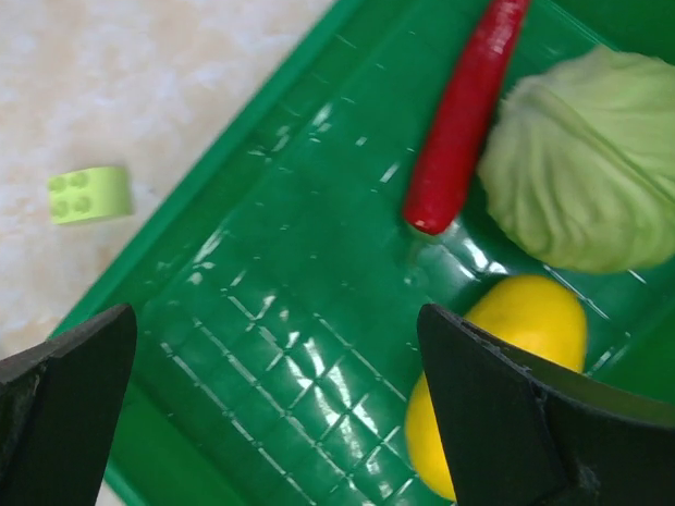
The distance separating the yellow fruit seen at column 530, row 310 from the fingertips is 13.4 cm.
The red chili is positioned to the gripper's right.
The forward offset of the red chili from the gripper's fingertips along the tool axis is 11.0 cm.
